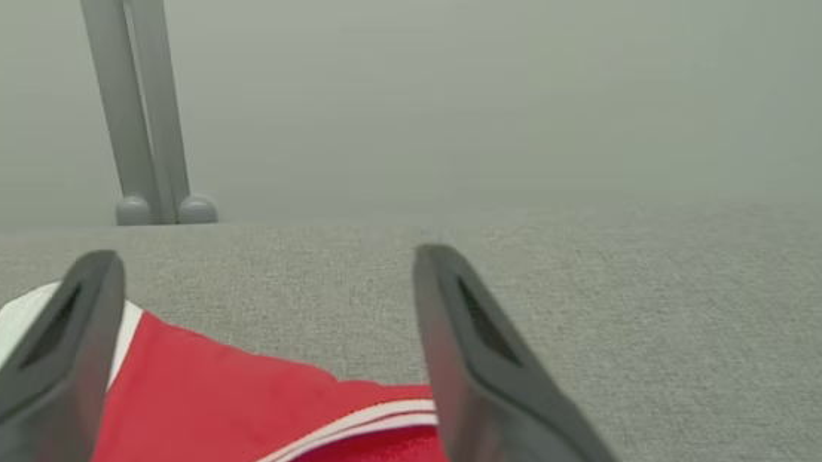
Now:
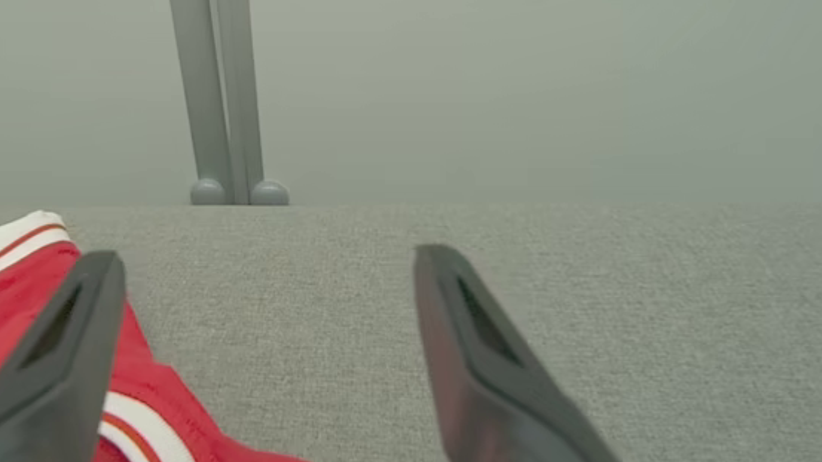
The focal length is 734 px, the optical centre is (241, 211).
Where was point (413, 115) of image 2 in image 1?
[337, 125]
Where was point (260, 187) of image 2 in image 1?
[187, 204]
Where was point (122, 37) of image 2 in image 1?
[37, 55]
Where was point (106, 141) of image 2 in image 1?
[25, 162]
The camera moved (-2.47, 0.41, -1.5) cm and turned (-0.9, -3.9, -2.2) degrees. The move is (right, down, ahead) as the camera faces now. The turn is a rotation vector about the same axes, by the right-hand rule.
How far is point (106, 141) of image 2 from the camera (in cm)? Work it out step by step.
Match in image 1: (25, 162)
Lens distortion: small
With the camera's turn undone = (25, 162) rotated by (0.9, 3.9, 2.2) degrees = (80, 144)
Shift in x = 80 - 106 = -26 px
Pixels from centre = 80 - 241 = -161 px
Depth = (focal length * move right - pixels from centre * move ahead) / shift = (734 * (-2.47) - (-161) * (-1.5)) / (-26) = (-1812.98 - 241.5) / (-26) = -2054.48 / (-26) = 79.0 cm
